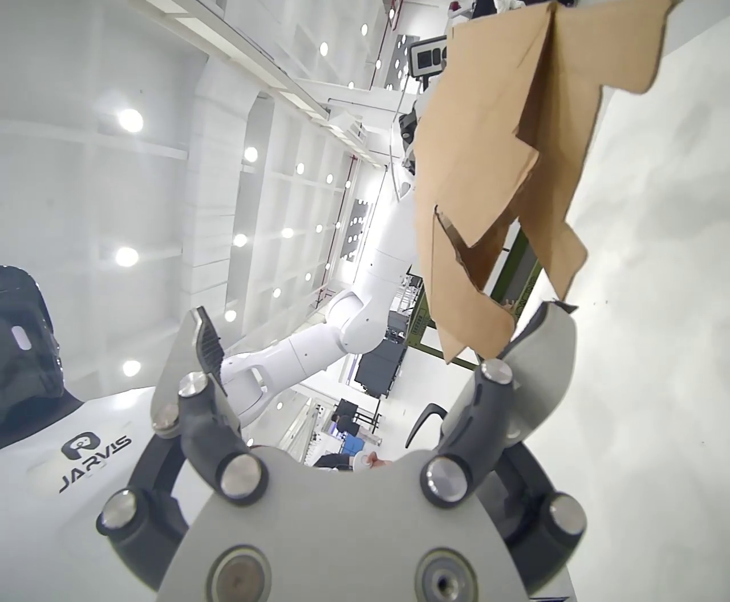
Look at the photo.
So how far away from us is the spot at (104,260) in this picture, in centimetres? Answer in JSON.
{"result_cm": 320.3}
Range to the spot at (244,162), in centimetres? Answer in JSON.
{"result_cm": 431.0}
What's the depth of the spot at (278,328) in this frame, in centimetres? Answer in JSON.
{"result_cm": 613.5}
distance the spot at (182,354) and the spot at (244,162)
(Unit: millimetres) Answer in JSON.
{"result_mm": 4991}
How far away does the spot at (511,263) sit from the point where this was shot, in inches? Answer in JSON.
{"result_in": 43.7}
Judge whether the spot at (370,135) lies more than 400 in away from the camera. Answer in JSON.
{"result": false}
